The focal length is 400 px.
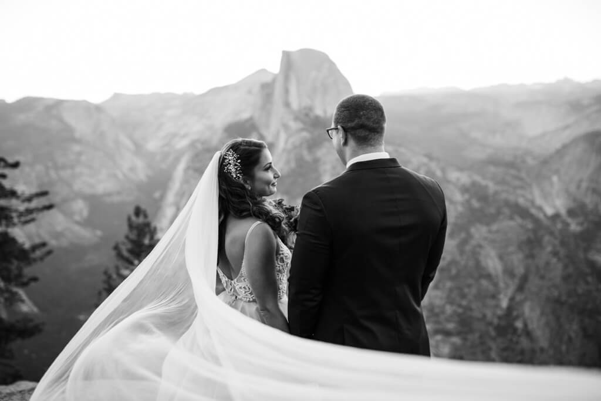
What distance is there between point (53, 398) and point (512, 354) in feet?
119

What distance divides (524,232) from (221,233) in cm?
4164

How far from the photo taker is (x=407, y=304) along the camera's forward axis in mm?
2135

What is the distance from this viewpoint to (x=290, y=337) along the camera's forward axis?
1.77 meters

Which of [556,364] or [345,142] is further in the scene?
[556,364]

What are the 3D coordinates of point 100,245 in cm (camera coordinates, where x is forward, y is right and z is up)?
(4966, -2511, -566)

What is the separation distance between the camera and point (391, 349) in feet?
6.86

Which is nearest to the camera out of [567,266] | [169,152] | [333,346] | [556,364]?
[333,346]

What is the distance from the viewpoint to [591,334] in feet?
113

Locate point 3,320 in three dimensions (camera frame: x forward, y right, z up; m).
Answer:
(15.44, -11.58, -4.69)

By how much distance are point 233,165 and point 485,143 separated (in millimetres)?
57809

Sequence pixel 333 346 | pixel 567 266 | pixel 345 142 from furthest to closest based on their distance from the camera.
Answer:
pixel 567 266, pixel 345 142, pixel 333 346

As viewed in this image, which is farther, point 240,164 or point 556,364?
point 556,364

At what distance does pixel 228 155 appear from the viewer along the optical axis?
2945 millimetres

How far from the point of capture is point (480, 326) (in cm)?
3281

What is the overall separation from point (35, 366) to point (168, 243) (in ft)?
95.5

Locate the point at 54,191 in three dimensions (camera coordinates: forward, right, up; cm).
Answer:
(5522, -3422, 131)

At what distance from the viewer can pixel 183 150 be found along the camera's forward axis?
68250mm

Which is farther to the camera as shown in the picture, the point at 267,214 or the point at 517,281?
the point at 517,281

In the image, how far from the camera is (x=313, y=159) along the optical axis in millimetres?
45875

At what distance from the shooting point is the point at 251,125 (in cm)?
5747

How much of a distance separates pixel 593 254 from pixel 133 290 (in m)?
46.4

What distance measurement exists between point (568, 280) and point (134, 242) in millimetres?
36977
